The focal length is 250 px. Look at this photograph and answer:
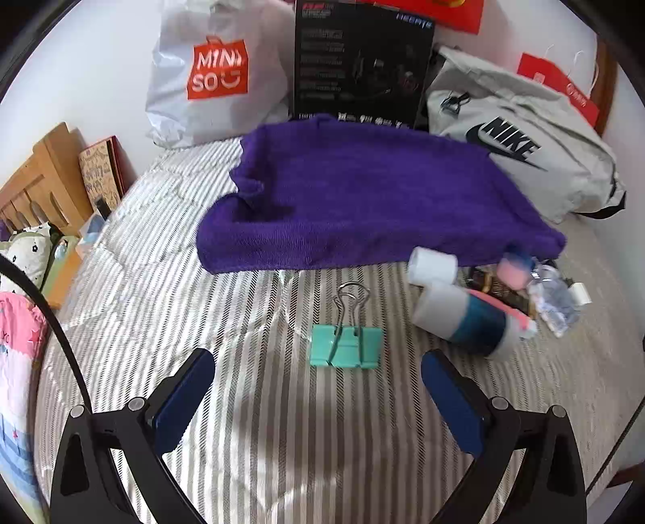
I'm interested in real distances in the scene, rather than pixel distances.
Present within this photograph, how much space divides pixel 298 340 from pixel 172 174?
283mm

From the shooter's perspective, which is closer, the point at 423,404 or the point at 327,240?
the point at 423,404

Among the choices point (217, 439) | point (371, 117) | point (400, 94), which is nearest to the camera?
point (217, 439)

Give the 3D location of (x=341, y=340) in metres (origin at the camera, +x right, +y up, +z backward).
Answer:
(0.013, -0.035, -0.139)

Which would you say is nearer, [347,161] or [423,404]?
[423,404]

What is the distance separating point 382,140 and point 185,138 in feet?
0.96

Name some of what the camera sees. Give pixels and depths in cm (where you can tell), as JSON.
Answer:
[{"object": "purple towel", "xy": [363, 201], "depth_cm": 22.7}, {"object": "black headset box", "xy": [363, 60]}, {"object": "wooden headboard", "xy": [36, 177]}, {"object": "Miniso bag", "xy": [213, 76]}, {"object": "mint binder clip", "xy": [346, 343], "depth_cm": 13.9}]

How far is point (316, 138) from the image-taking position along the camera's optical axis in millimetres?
276

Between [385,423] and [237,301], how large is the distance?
125mm

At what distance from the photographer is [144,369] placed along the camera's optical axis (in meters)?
0.13

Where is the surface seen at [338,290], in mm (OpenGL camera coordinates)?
(13, -7, -175)

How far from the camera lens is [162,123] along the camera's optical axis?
0.27 meters

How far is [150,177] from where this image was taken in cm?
27.0

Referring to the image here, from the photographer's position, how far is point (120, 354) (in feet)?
0.44

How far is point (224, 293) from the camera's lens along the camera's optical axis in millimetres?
170

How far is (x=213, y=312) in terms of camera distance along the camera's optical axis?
16.1 cm

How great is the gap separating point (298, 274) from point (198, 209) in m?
0.14

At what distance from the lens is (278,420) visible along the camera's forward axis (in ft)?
0.40
